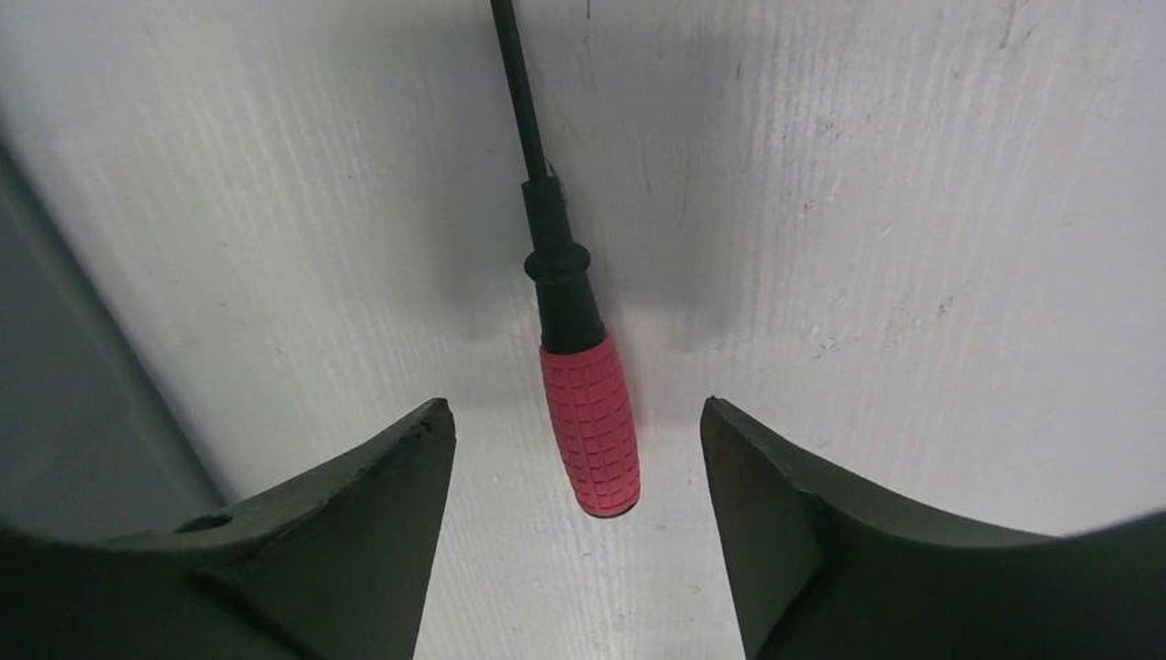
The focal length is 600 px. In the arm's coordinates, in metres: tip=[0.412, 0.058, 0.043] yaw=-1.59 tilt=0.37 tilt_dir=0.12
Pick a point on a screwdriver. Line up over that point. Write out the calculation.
Screwdriver: pixel (589, 404)
Spot straight below the gripper: (580, 395)
Offset right in the picture: about 0.003 m
Offset up in the picture: about -0.003 m
Picture right, in the arm's axes = (cos(yaw), sin(yaw)) = (cos(-1.59), sin(-1.59)) = (-0.019, -1.000)
Picture up, in the arm's axes = (-sin(yaw), cos(yaw)) = (1.000, -0.019)
Move = offset right * picture right + offset up * picture up = 0.003 * (-0.019, -1.000) + (-0.003) * (1.000, -0.019) = (-0.003, -0.003) m
Target = tip + move = (0.412, 0.058) + (-0.003, -0.003) = (0.409, 0.055) m
Distance to move = sqrt((-0.003)^2 + (-0.003)^2) = 0.004 m
Already lined up (within 0.02 m)? 0.004 < 0.02, so yes
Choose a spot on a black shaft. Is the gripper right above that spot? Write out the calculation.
Black shaft: pixel (528, 123)
Spot straight below the gripper: (580, 395)
Offset right in the picture: about -0.012 m
Offset up in the picture: about 0.065 m
Picture right, in the arm's axes = (cos(yaw), sin(yaw)) = (cos(-1.59), sin(-1.59)) = (-0.019, -1.000)
Picture up, in the arm's axes = (-sin(yaw), cos(yaw)) = (1.000, -0.019)
Move = offset right * picture right + offset up * picture up = -0.012 * (-0.019, -1.000) + 0.065 * (1.000, -0.019) = (0.065, 0.011) m
Target = tip + move = (0.412, 0.058) + (0.065, 0.011) = (0.477, 0.069) m
Distance to move = sqrt(0.065^2 + 0.011^2) = 0.066 m
Lined up (within 0.02 m)? 0.066 >= 0.02, so no
